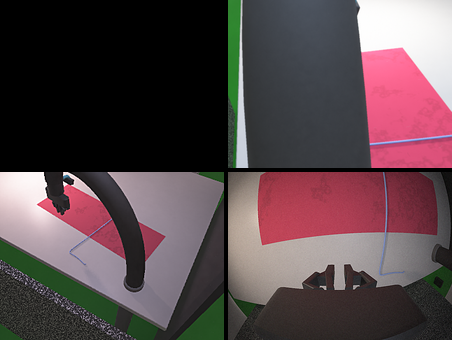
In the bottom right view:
What's the range from the camera to the spot at (405, 264) in centimetres? Round it. Digits only.
=> 27
Quick one: the spot at (362, 268) or the spot at (325, 237), which is farther out from the camera?
=> spot at (362, 268)
Estimate the true distance between the spot at (325, 237) and the spot at (409, 224). (in centimetres) Round it. Digits only.
=> 27
